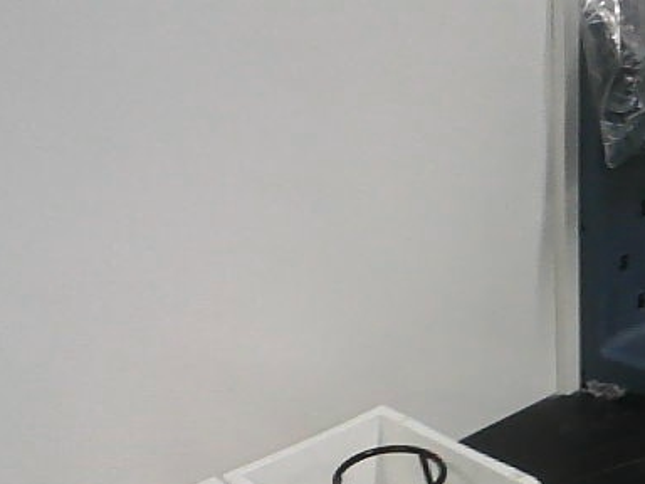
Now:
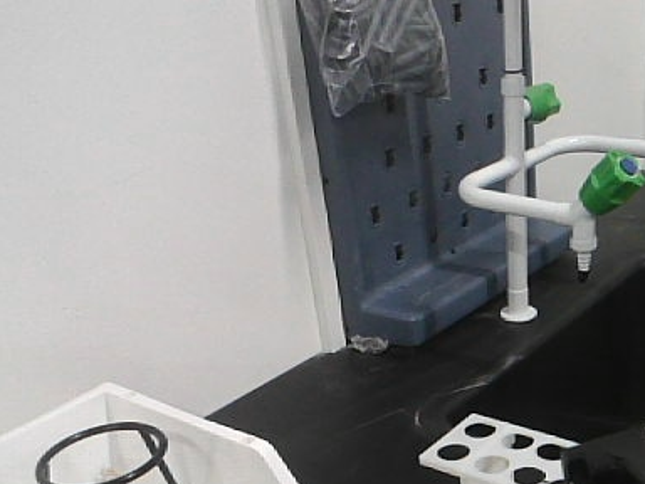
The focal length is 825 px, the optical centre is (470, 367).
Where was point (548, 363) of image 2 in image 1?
out of view
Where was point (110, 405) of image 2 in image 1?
[383, 427]
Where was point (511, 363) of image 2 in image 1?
out of view
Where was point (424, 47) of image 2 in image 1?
out of view
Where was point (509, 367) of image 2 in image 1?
out of view
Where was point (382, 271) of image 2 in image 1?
[624, 318]
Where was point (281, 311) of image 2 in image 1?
[525, 350]
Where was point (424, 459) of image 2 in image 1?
out of view
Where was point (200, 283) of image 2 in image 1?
[460, 318]
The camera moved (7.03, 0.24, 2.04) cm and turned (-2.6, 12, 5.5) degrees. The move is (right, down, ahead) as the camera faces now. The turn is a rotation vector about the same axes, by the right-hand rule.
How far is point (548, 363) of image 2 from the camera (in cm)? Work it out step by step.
In image 1: out of view, so can't triangulate
Depth by eye ≈ 96.0 cm
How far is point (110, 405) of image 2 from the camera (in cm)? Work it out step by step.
In image 1: (383, 427)
Lens distortion: small
Corrected for the turn = (383, 427) rotated by (2.6, -12, -5.5) degrees = (207, 408)
Shift in x = 207 − 110 = 97 px
Pixels from centre = 207 − 470 = -263 px
Depth = (focal length × move right − pixels from centre × move ahead) / shift = (825 × 7.03 − (-263) × 2.04) / 97 = (5799.75 − (-536.52)) / 97 = 6336.27 / 97 = 65.3 cm
